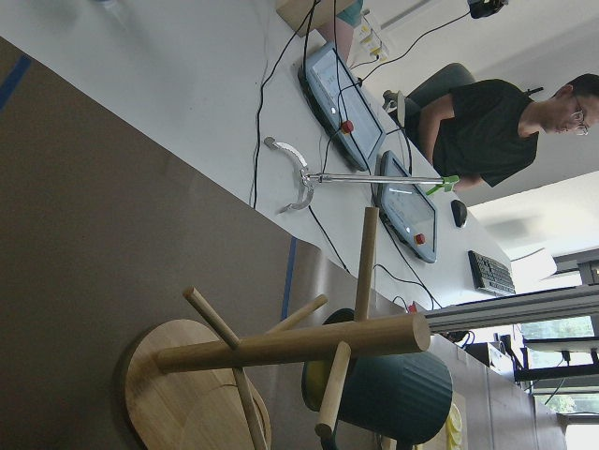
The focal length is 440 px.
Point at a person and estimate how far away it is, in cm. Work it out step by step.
Pixel: (496, 122)
Opposite edges: (488, 79), (534, 159)
Size in pixels = sqrt((534 - 488)^2 + (159 - 79)^2) = 92 px
Real size: about 39.9 cm
Depth = focal length * real size / size in pixels = 440 * 39.9 / 92 = 190.8 cm
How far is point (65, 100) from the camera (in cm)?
44.1
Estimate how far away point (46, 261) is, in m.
0.388
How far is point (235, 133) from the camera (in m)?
0.793
